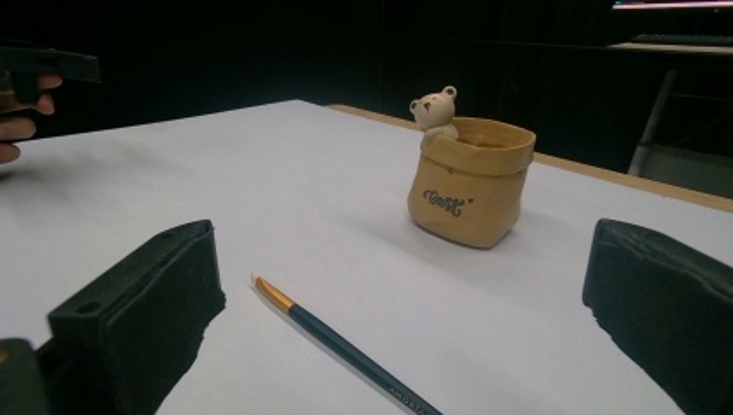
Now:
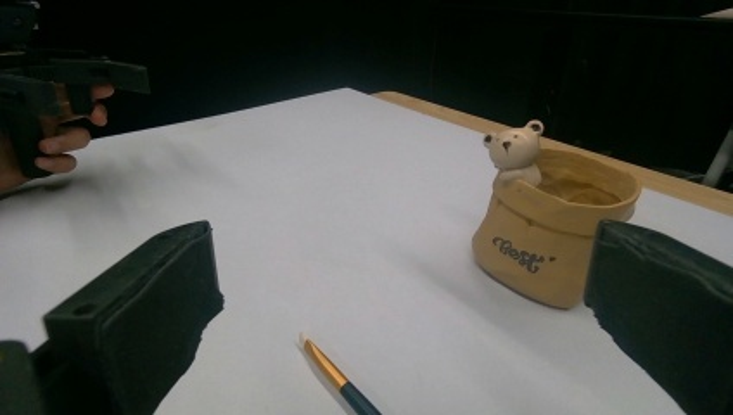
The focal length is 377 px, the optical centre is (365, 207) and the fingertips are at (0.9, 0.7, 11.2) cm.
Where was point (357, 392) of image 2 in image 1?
[306, 312]
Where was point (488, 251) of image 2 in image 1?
[420, 205]
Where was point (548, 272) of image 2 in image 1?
[469, 214]
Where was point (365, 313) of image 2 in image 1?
[312, 260]
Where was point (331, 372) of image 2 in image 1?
[280, 298]
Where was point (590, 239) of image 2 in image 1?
[500, 179]
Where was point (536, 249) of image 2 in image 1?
[458, 194]
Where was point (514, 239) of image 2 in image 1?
[439, 188]
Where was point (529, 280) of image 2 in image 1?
[455, 225]
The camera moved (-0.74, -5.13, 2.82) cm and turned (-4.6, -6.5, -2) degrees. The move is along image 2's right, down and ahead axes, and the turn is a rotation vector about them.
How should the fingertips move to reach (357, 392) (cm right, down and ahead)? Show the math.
Same point in image 1: (306, 312)
Lens distortion: small
With the camera's turn undone = (306, 312) rotated by (4.6, 6.5, 2) degrees = (347, 278)
Parallax in y = 278 - 392 = -114 px
Pixels from centre = 278 - 207 = 71 px
Depth = (focal length * move down - pixels from centre * move ahead) / parallax = (377 * (-5.13) - 71 * 2.82) / (-114) = (-1934.01 - 200.22) / (-114) = -2134.23 / (-114) = 18.7 cm
Right of the camera = (x - centre x) * depth / focal length = (357 - 365) * 18.7 / 377 = -0.4 cm
Down from the camera = (y - centre y) * depth / focal length = (392 - 207) * 18.7 / 377 = 9.2 cm
From the fingertips = (right, down, depth) - fingertips = (-0.4, 9.2, 18.7) - (0.9, 0.7, 11.2) = (-1.3, 8.5, 7.5) cm
Between the fingers? no
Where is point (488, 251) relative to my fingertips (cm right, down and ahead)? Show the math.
Same point in image 1: (420, 205)
Lens distortion: small
With the camera's turn undone = (420, 205) rotated by (4.6, 6.5, 2) degrees = (465, 177)
Parallax in y = 177 - 251 = -74 px
Pixels from centre = 177 - 207 = -30 px
Depth = (focal length * move down - pixels from centre * move ahead) / parallax = (377 * (-5.13) - (-30) * 2.82) / (-74) = (-1934.01 - (-84.6)) / (-74) = -1849.41 / (-74) = 25.0 cm
Right of the camera = (x - centre x) * depth / focal length = (488 - 365) * 25.0 / 377 = 8.2 cm
Down from the camera = (y - centre y) * depth / focal length = (251 - 207) * 25.0 / 377 = 2.9 cm
From the fingertips = (right, down, depth) - fingertips = (8.2, 2.9, 25.0) - (0.9, 0.7, 11.2) = (7.3, 2.2, 13.8) cm
Between the fingers? no
